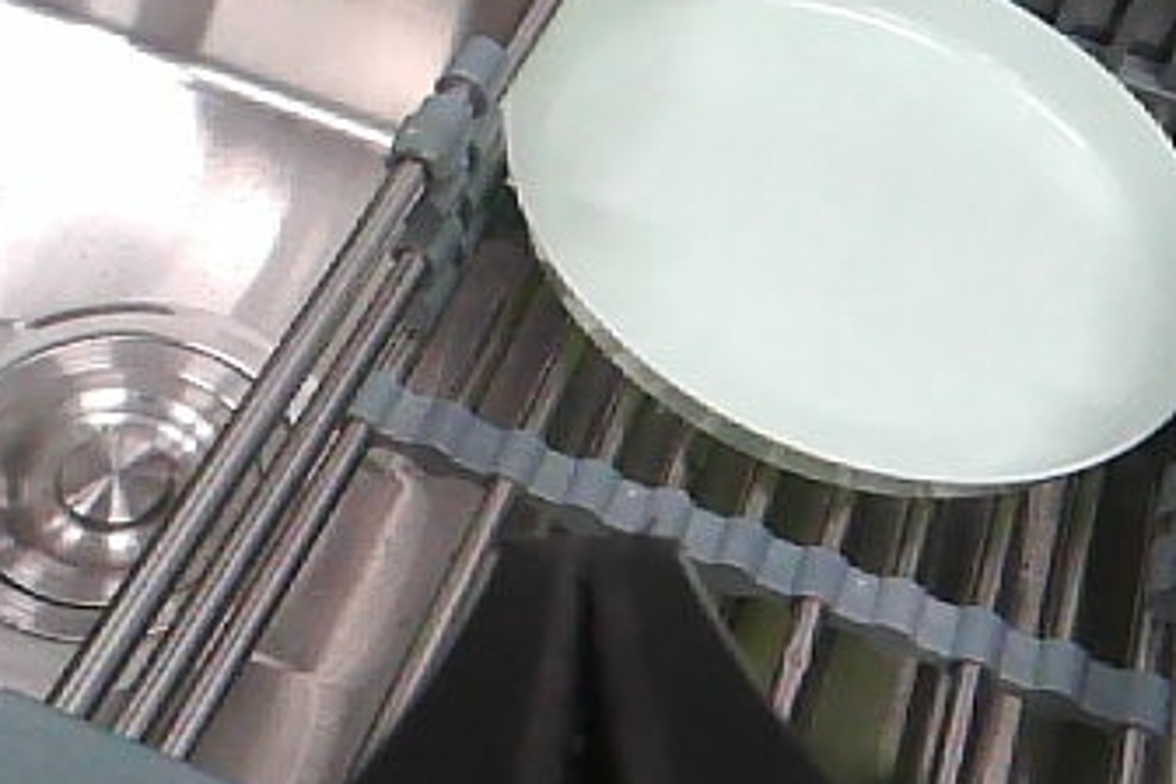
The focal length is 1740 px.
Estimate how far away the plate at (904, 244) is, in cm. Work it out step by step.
True span ~ 16.5 cm
Endpoints: (548, 30), (1175, 406)
Span in pixels = sqrt((1175 - 548)**2 + (406 - 30)**2) = 731 px
Distance = focal length * true span / span in pixels = 1740 * 16.5 / 731 = 39.3 cm
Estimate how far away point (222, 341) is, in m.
0.530
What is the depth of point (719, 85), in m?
0.449
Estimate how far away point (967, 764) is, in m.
0.353
